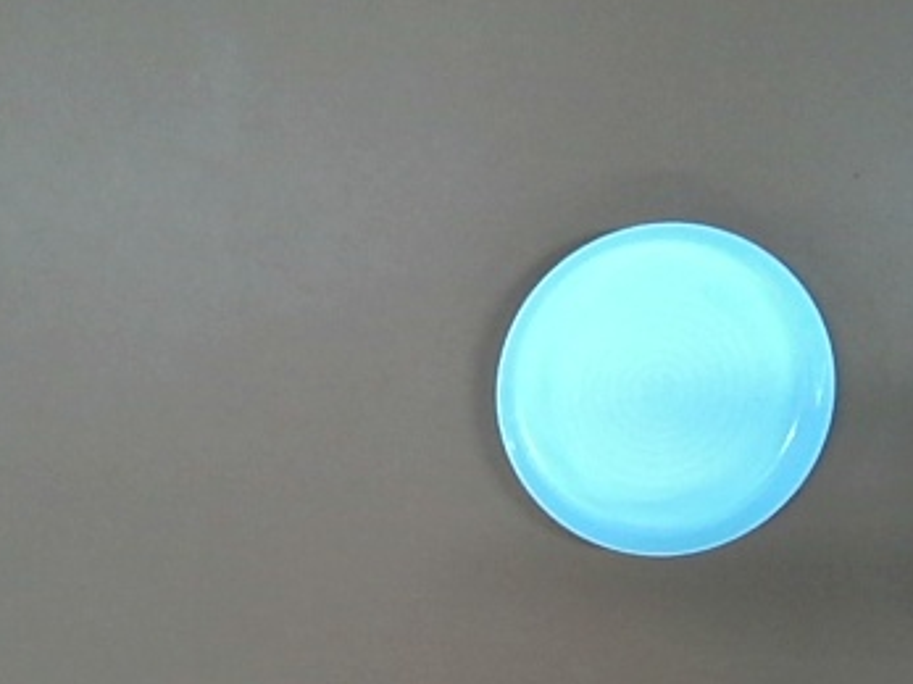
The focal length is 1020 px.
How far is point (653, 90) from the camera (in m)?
0.56
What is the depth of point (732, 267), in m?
0.56
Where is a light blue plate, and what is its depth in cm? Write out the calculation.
Position in the image: (664, 369)
Edges: (498, 390), (832, 390)
Apparent span = 832 - 498 = 334 px
Real span ≈ 18.5 cm
Distance = focal length * real span / apparent span = 1020 * 18.5 / 334 = 56.5 cm
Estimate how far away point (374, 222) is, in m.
0.58
